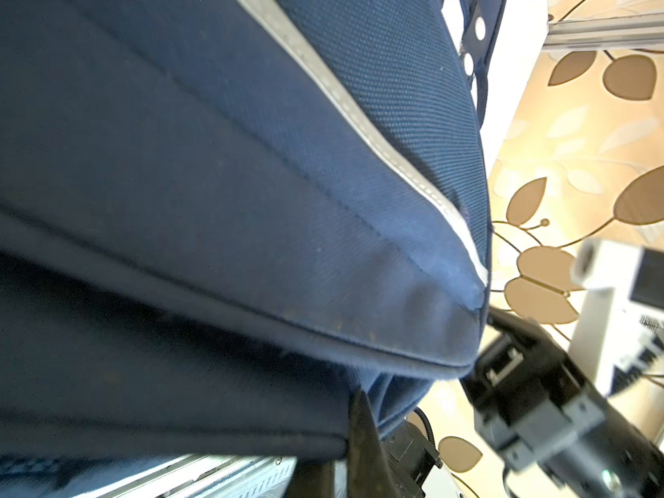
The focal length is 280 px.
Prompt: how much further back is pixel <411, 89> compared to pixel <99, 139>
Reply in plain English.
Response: 4.3 cm more distance.

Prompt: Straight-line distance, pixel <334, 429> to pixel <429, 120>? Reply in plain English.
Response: Just about 9.8 cm.

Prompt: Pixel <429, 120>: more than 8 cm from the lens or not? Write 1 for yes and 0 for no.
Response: 1

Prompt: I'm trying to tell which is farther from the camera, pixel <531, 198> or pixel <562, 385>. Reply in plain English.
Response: pixel <531, 198>

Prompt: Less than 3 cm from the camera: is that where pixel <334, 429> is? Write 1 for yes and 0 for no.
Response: 0

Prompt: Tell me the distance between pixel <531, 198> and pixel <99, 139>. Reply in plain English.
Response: 72.9 cm

